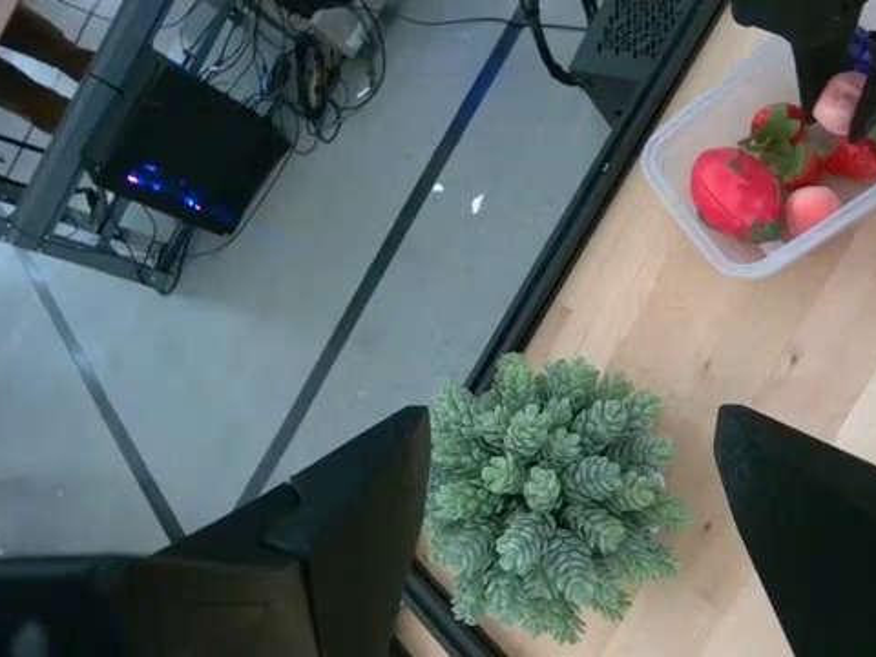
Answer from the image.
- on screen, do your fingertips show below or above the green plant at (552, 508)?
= above
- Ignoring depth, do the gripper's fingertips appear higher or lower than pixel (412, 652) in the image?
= higher
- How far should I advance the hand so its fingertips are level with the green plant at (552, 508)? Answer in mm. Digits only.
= 133
